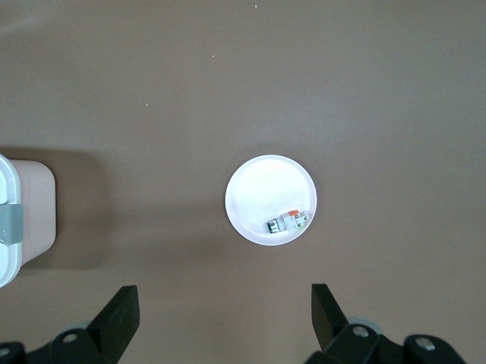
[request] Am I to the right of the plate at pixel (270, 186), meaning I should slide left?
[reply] No.
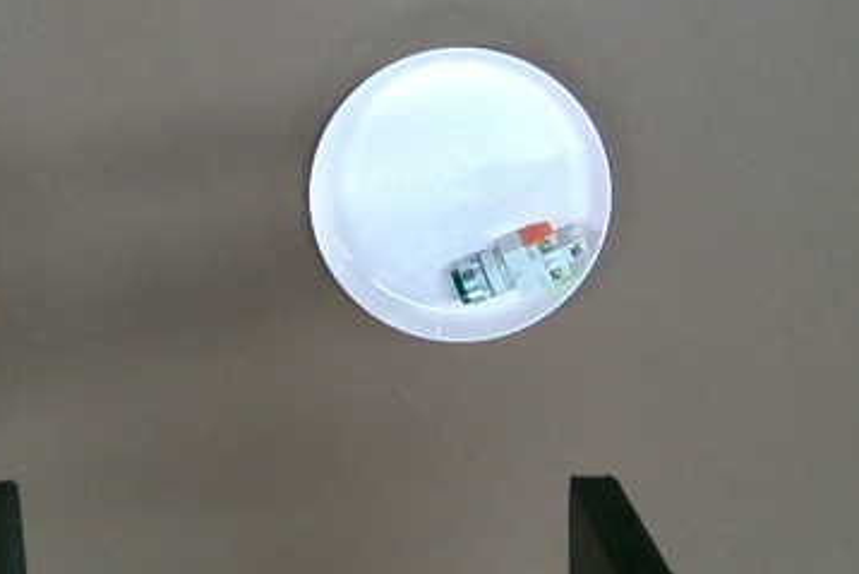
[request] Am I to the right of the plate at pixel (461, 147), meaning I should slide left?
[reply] No.
